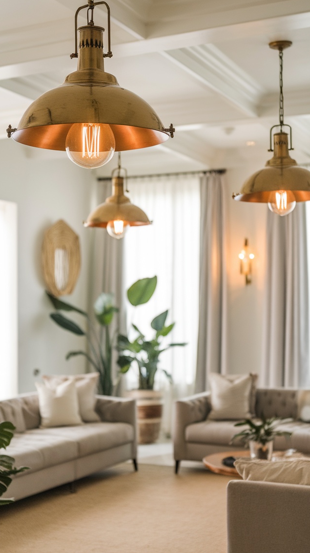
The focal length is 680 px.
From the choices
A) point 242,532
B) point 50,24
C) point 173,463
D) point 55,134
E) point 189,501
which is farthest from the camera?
point 173,463

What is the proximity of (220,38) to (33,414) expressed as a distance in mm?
3702

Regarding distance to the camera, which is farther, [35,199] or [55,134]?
[35,199]

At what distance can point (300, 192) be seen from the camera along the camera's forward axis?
13.4 ft

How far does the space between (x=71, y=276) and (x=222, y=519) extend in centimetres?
403

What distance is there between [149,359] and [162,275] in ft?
3.87

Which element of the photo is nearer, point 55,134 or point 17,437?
point 55,134

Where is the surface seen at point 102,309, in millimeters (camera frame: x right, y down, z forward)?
(-604, 383, 7787)

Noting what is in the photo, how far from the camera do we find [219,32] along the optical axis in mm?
3701

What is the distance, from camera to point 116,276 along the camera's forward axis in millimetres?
8515

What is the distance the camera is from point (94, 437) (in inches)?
228

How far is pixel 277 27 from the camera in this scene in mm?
3619

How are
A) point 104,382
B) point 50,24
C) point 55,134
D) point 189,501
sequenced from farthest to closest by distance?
point 104,382
point 189,501
point 50,24
point 55,134

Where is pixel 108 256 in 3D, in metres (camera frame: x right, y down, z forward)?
(-0.59, -0.25, 8.56)

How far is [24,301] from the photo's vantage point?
23.8 feet

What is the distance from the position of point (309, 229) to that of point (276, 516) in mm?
5138

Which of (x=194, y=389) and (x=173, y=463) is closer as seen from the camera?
(x=173, y=463)

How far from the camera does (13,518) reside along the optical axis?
484 cm

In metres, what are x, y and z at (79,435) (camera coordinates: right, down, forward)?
(-0.63, 1.33, 5.69)

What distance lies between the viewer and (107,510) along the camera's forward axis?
504 cm

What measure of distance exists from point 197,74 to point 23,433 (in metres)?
3.25

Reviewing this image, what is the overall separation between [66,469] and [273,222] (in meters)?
3.73

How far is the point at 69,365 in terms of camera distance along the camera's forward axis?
814 centimetres
